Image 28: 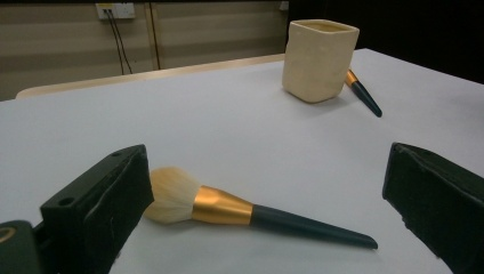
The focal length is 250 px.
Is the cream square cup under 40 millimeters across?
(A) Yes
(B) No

B

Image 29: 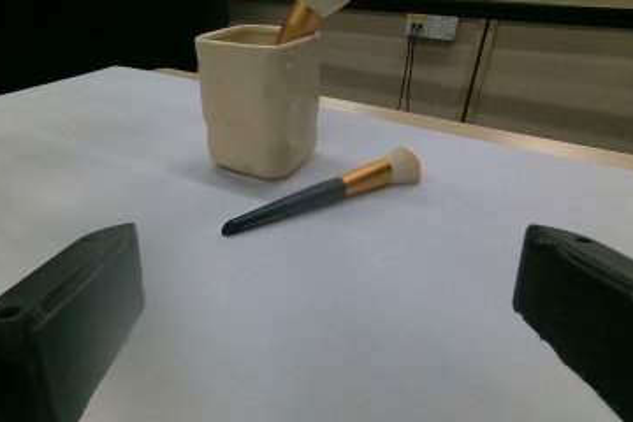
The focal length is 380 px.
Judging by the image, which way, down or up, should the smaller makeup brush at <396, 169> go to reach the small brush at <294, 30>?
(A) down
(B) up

B

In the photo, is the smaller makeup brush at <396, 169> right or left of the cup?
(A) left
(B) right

B

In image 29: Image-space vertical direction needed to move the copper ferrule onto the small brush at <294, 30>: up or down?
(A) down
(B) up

B

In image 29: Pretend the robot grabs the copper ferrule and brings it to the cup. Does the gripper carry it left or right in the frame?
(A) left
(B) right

A

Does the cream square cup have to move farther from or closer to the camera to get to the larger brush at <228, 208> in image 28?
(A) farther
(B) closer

B

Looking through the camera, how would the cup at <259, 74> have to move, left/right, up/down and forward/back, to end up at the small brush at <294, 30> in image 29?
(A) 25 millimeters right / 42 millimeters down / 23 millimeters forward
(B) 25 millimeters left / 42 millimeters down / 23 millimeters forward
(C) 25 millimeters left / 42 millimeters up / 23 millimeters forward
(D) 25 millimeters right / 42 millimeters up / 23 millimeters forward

D

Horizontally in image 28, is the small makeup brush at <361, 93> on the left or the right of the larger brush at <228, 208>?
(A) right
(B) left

A

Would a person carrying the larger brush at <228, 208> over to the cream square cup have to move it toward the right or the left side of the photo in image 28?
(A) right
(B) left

A

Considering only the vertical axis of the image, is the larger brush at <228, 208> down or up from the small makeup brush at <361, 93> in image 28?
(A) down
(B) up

A

